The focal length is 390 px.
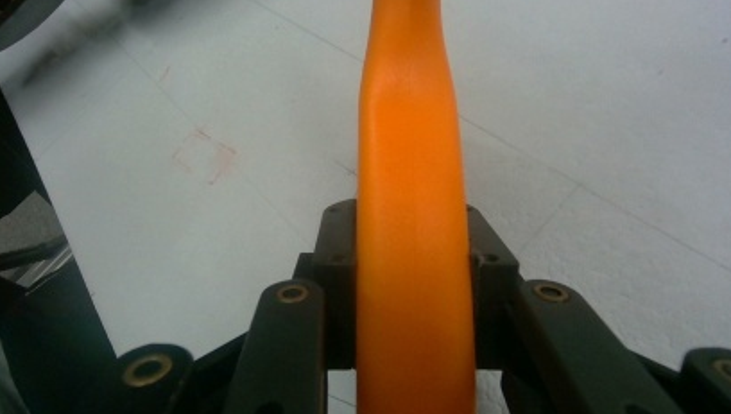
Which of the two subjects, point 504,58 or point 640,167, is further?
point 504,58

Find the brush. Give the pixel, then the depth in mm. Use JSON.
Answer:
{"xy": [412, 174], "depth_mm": 80}

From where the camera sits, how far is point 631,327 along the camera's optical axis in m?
0.13

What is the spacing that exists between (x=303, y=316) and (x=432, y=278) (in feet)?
0.08

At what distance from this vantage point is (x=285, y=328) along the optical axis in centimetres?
6.3

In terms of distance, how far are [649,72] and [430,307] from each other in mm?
158

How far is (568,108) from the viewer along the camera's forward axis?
16.8 cm

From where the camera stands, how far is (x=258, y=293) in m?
0.18

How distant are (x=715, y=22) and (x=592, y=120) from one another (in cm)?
6.5

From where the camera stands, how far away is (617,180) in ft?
0.49

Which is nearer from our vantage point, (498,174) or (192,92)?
(498,174)

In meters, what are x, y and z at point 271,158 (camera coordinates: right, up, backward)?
(-0.051, 0.026, -0.211)

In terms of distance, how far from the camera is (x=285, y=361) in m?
0.06

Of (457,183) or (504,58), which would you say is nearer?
(457,183)

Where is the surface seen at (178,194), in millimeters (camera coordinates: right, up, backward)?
(-108, 7, -223)

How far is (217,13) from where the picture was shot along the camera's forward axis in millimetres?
290

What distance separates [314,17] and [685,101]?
202mm

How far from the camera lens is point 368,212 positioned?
0.264 ft
